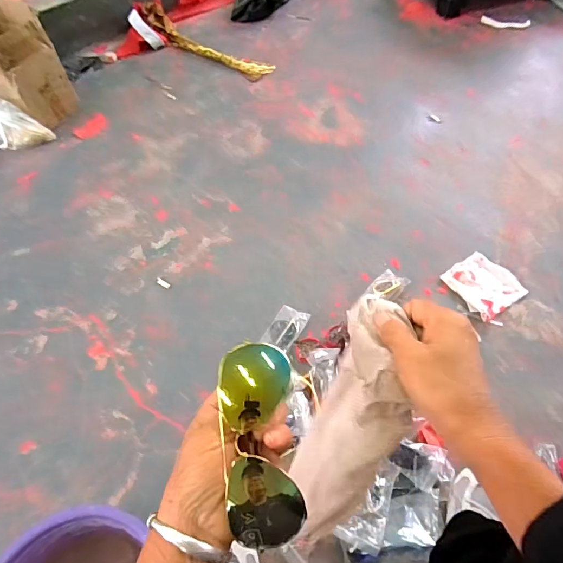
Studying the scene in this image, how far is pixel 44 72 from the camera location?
1353 millimetres

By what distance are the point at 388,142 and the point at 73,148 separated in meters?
1.01

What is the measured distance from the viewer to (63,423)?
0.79 m

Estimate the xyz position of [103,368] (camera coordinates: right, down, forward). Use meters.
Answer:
(-0.385, 0.189, 0.860)

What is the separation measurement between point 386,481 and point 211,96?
1.35 m

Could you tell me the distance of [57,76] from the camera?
1.38 m

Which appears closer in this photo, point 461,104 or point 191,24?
point 461,104

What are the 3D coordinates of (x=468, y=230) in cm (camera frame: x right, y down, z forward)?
(47.1, -12.8, 102.6)

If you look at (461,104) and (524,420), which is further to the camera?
(461,104)

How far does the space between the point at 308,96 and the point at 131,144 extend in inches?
24.30

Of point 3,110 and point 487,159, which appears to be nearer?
point 487,159

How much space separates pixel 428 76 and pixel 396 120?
0.28 metres

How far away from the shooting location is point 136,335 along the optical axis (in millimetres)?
907

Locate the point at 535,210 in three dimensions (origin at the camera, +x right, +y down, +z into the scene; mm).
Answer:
(646, -180, 1044)

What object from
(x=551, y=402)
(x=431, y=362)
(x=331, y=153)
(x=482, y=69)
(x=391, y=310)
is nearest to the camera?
(x=431, y=362)

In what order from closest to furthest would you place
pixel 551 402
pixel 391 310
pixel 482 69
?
pixel 391 310 < pixel 551 402 < pixel 482 69

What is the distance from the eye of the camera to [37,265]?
1.04m

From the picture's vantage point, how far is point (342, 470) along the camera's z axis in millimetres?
373

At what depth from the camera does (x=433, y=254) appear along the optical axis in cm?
99.6

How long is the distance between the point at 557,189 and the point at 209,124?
1.05 meters

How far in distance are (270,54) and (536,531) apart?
1826mm

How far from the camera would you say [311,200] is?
3.675ft

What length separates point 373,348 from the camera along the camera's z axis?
32.4 centimetres
